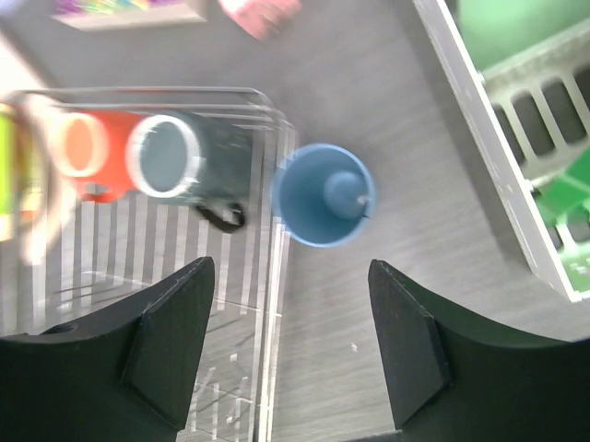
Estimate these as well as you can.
If you push the orange mug located at (88, 140) sideways from its left side, as seen from the camera, does it move toward the gripper or away from the gripper? Answer in JSON. -> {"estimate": "toward the gripper"}
In a horizontally flipped copy of this image, which side of the dark grey mug located at (187, 158) would the light blue mug located at (324, 192) be on, right or left? Answer in JSON. -> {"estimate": "left"}
Which side of the orange mug located at (88, 140), right or left from the camera's view, can a gripper come in from sideways with no risk of bumping the dark grey mug located at (187, 158)? Answer in JSON. -> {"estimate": "left"}
Pushed sideways the short way to the frame's border, which border does the dish rack located at (117, 248) hit, left or right? Answer in JSON. -> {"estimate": "left"}
Want the dish rack located at (117, 248) farther from the image centre? Push it from which side, right or left? Answer in JSON. -> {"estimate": "right"}
